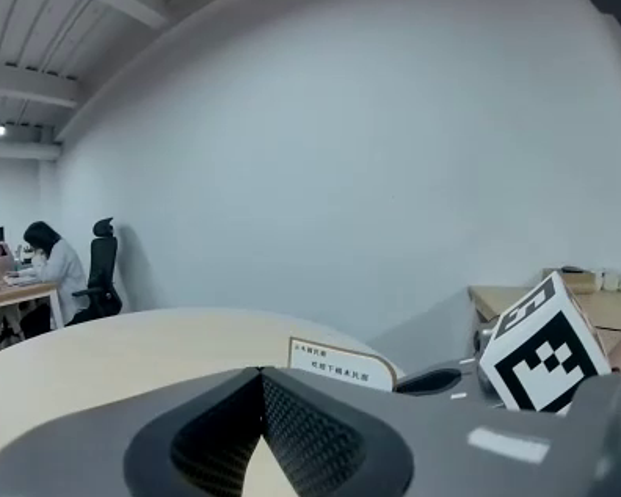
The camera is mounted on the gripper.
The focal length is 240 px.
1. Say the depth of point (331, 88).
Around 1090 mm.
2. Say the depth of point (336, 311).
Around 1211 mm.
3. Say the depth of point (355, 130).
Around 1090 mm.
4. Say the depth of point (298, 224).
Around 1222 mm.
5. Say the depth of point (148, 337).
Around 506 mm.
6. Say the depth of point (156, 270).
Around 1600 mm.
